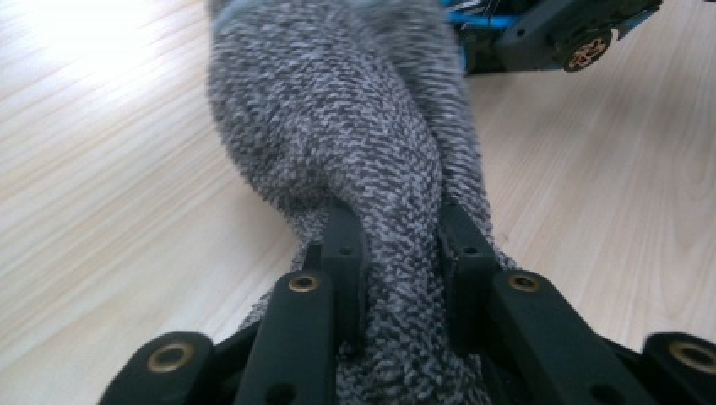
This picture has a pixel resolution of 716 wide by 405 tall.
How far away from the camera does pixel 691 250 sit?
7.49 inches

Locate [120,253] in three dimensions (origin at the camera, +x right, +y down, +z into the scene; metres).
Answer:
(-0.092, 0.020, 0.141)

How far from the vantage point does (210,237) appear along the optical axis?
15.1cm

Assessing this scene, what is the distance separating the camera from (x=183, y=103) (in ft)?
0.594

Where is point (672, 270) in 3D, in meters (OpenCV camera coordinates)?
(0.157, 0.034, 0.182)

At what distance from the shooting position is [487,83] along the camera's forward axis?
22.8 cm

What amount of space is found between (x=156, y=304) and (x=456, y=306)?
0.375 feet

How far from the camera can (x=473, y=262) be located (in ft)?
0.233

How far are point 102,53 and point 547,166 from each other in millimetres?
245

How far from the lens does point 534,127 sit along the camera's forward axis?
0.216 metres

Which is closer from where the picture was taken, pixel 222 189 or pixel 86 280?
pixel 86 280

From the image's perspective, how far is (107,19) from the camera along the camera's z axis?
200 millimetres

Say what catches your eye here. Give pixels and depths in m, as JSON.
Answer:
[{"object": "light wooden table", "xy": [108, 169], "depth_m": 0.158}, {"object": "cloth", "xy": [355, 152], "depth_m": 0.085}, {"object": "blue toy car", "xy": [541, 29], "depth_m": 0.135}]

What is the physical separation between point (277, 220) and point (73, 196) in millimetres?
83

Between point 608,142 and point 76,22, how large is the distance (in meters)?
0.310

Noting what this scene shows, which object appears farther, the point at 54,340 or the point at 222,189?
the point at 222,189

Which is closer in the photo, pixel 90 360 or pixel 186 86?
pixel 90 360

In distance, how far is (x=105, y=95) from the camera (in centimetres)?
17.6
